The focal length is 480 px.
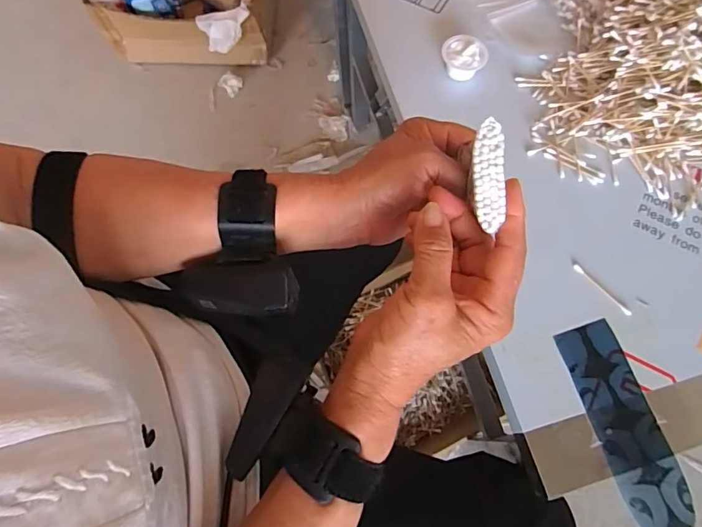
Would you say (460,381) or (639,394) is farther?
(460,381)

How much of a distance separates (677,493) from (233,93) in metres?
1.086

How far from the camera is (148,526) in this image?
0.641 ft

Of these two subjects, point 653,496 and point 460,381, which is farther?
point 460,381

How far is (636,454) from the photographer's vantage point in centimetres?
43.0

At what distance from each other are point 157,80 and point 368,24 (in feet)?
2.424

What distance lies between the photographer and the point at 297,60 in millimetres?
1132

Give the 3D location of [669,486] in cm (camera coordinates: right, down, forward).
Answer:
(28.6, 20.0, 41.9)

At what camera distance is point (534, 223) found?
0.505 meters

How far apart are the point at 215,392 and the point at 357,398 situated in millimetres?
98

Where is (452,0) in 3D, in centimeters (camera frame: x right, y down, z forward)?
(13.6, -35.0, 61.1)

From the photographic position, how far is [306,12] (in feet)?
3.896

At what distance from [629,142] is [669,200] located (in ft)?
0.259

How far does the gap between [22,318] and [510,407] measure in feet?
1.309

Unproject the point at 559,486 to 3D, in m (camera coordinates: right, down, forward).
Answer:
(0.186, 0.197, 0.420)

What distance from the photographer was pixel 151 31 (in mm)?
1105

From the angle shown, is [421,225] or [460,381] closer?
[421,225]

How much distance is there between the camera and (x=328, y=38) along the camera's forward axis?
3.771 ft

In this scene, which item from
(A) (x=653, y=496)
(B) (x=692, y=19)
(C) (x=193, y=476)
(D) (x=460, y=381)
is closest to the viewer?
(C) (x=193, y=476)

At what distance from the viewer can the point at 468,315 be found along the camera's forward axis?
0.256 m

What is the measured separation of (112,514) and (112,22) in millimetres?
1171

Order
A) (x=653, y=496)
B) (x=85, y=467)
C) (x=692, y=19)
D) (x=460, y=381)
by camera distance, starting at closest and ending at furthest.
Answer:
1. (x=85, y=467)
2. (x=653, y=496)
3. (x=692, y=19)
4. (x=460, y=381)

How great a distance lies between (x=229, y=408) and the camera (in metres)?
0.305
